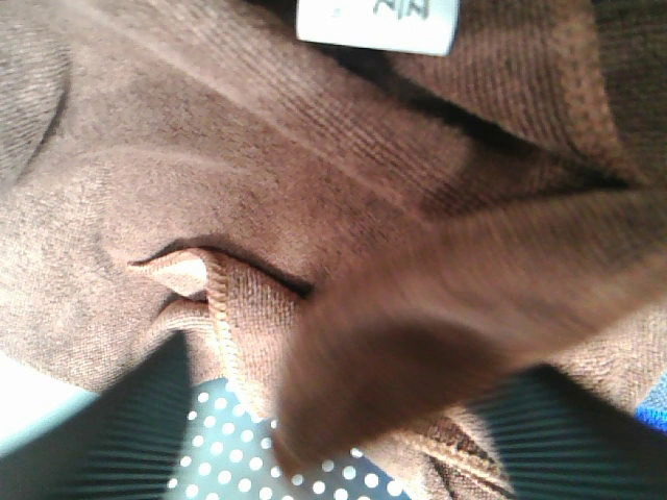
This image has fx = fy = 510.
Along the camera's viewing axis, point (541, 414) is 0.080 m out.
Along the camera's viewing axis, point (171, 441) is 0.085 m out.
Measured from the camera, the closer of point (124, 393) and point (124, 481) is point (124, 481).
Looking through the camera, point (159, 378) is about 0.092 m away.
Point (94, 445) sits 0.072 m from the camera.
In this image, the depth of point (177, 406) is roughly 0.090 m.
Point (541, 414) and point (124, 481) sit about 0.060 m from each other.
